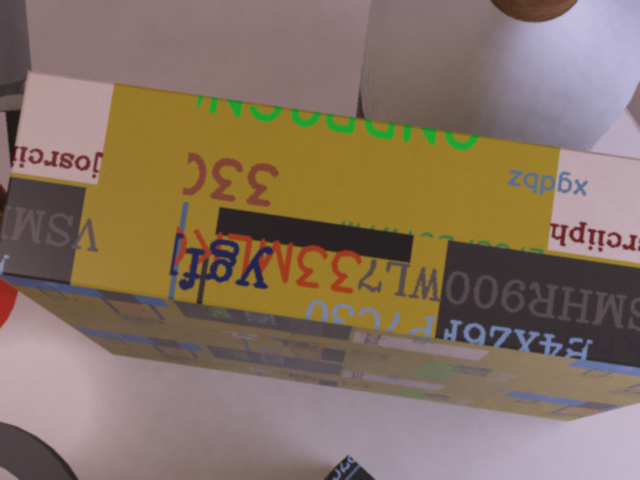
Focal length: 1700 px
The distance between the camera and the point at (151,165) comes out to 47 centimeters.
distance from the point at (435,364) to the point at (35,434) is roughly 26 centimeters
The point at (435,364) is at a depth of 55 centimeters.
